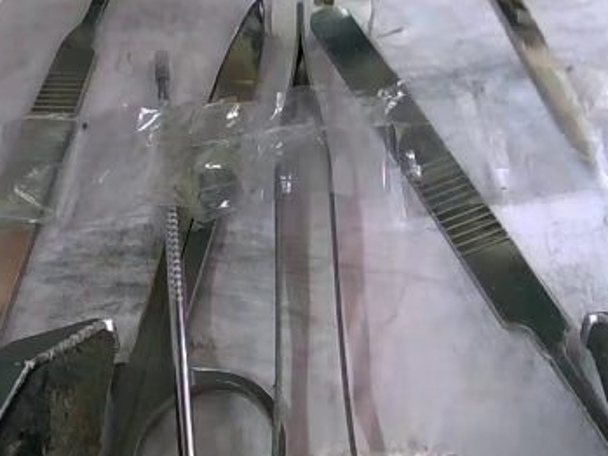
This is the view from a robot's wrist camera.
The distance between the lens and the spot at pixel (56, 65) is 16 cm.
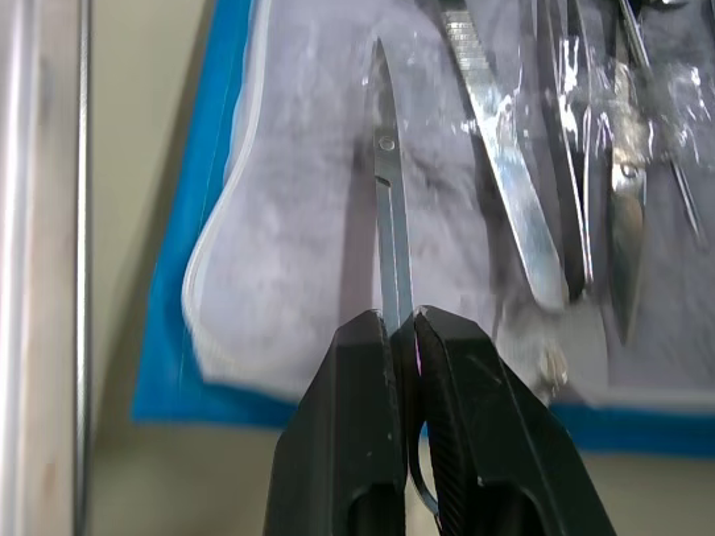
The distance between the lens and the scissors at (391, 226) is 12 cm.
